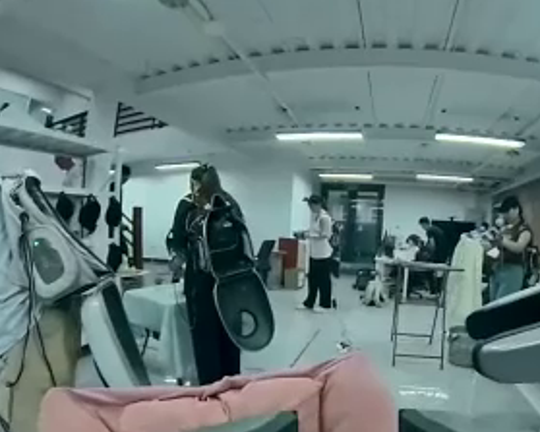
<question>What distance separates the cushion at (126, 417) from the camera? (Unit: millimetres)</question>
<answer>Looks like 429 millimetres.</answer>
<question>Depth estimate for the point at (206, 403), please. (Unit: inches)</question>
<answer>The depth is 18.6 inches.</answer>
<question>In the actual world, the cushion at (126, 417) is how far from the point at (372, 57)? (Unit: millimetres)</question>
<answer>3018 millimetres</answer>
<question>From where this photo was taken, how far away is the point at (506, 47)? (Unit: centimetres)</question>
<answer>I'd say 195.1 centimetres.</answer>
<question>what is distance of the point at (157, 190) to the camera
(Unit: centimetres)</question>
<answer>Estimated at 604.3 centimetres.</answer>
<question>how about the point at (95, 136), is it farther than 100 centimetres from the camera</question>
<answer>yes</answer>
